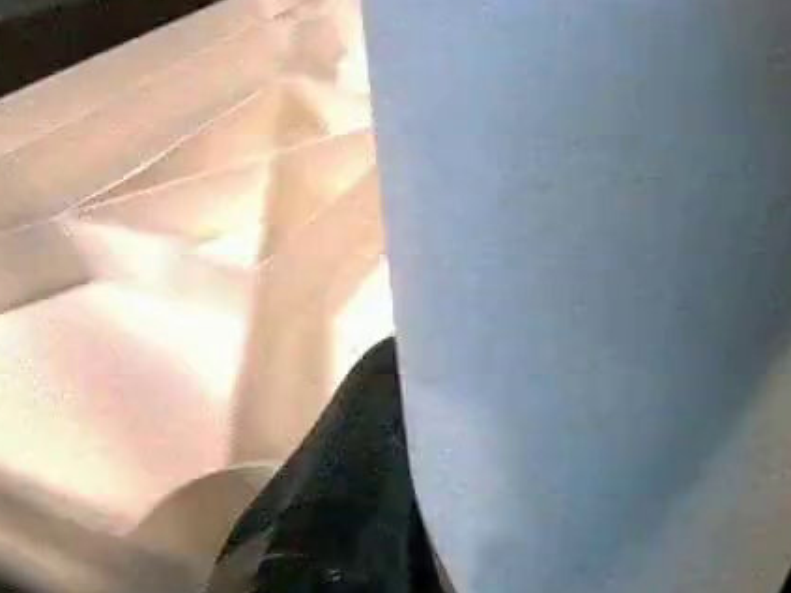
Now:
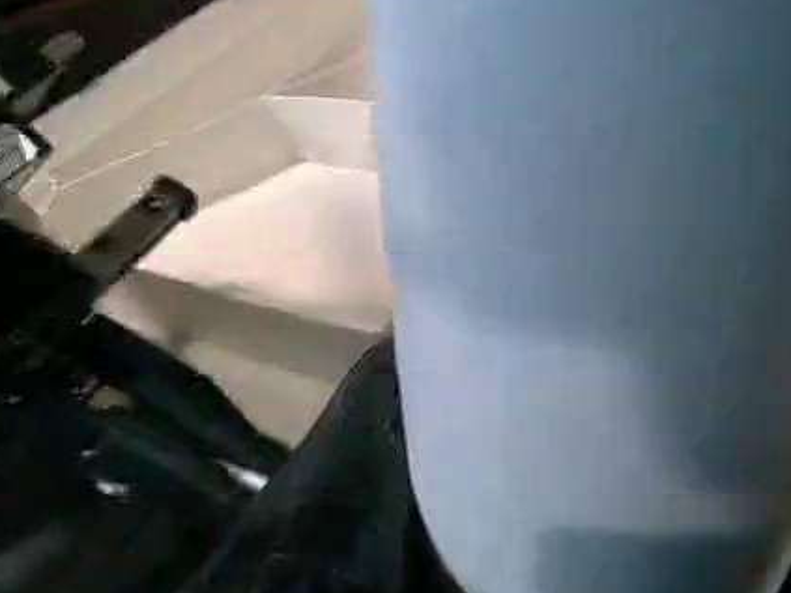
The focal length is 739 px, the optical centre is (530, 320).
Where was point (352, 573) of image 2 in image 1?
on the gripper
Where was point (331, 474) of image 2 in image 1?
on the gripper
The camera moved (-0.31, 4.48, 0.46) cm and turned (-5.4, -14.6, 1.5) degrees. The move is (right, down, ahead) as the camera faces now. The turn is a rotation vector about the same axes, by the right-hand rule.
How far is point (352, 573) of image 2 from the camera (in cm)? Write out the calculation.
In image 1: it moves with the camera, so can't triangulate
Depth by eye ≈ 6.4 cm
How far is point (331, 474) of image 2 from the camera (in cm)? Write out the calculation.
In image 1: it moves with the camera, so can't triangulate
Depth by eye ≈ 7.1 cm
